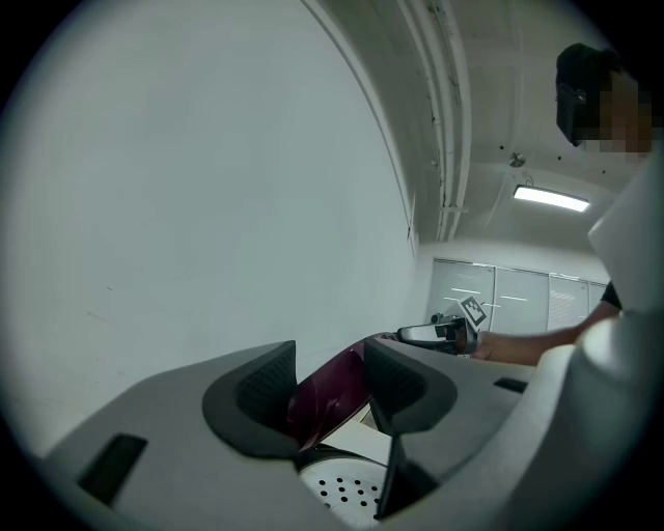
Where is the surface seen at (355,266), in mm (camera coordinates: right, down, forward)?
(94, 3, 589)

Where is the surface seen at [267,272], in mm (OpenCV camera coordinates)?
(-121, 13, 287)

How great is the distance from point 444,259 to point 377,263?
91.10 inches

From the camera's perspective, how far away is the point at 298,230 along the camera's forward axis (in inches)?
13.36

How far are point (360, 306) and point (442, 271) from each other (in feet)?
7.900

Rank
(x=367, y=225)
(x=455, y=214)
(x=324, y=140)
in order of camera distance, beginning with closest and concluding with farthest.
(x=324, y=140) < (x=367, y=225) < (x=455, y=214)

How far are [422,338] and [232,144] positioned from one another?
0.433 metres

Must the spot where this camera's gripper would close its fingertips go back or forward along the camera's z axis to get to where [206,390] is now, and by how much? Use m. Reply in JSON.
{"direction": "back", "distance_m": 0.063}

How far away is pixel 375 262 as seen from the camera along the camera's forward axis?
76.7cm

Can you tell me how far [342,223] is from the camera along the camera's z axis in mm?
482

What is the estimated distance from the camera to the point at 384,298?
1005 mm

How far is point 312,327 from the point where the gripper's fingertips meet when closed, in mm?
341

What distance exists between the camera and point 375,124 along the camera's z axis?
0.611 meters

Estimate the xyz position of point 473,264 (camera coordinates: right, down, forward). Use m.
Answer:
(2.398, -0.006, 2.085)

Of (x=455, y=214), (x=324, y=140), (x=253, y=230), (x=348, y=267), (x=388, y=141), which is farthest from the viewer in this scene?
(x=455, y=214)

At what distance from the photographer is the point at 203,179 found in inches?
6.72

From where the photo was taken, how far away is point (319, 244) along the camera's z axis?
1.322 feet

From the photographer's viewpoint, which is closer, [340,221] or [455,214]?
[340,221]

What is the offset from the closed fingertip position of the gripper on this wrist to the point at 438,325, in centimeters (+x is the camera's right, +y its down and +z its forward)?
(17.0, 4.6, 11.0)

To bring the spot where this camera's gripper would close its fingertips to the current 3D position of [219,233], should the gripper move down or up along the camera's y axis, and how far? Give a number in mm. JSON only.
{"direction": "up", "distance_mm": 101}

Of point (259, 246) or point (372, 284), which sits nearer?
point (259, 246)

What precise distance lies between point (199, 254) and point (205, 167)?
0.420ft

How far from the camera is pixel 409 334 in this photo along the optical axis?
0.723ft

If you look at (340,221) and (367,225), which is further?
(367,225)

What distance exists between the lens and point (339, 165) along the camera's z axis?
0.430 meters

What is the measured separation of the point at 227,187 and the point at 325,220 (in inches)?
9.98

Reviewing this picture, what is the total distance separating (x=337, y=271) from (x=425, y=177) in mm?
2656
